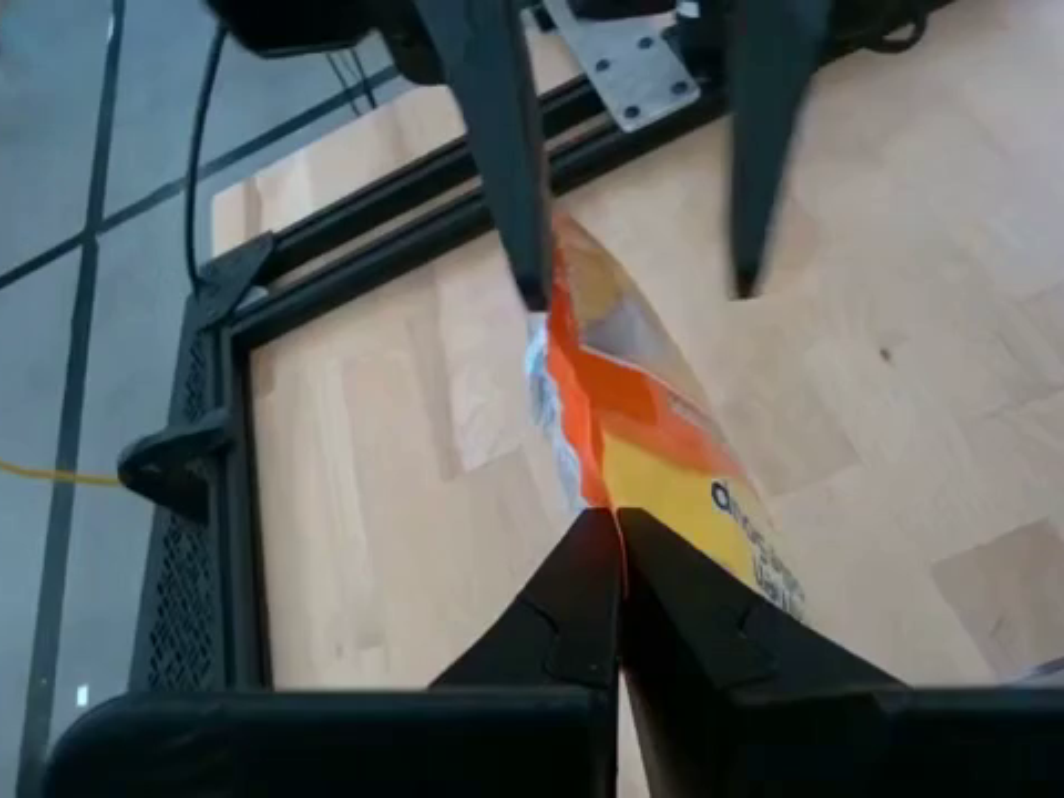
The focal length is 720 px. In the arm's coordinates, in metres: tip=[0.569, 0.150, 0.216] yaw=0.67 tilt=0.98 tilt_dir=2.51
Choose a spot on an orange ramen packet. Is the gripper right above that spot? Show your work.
Orange ramen packet: pixel (646, 455)
Where the gripper would land: (770, 733)
Gap right in the picture: about 0.007 m, ignoring height (the point only appears left of the landing spot because of the viewpoint)
Gap up in the picture: about 0.014 m
Picture right, in the arm's axes = (cos(yaw), sin(yaw)) = (cos(0.67), sin(0.67)) = (0.784, 0.621)
Picture up, in the arm's axes = (-sin(yaw), cos(yaw)) = (-0.621, 0.784)
Move = gap right * picture right + gap up * picture up = 0.007 * (0.784, 0.621) + 0.014 * (-0.621, 0.784) = (-0.003, 0.015) m
New position = tip + move = (0.569, 0.150) + (-0.003, 0.015) = (0.566, 0.165) m
Distance to move = sqrt((-0.003)^2 + 0.015^2) = 0.015 m
Lined up (within 0.02 m)? 0.015 < 0.02, so yes
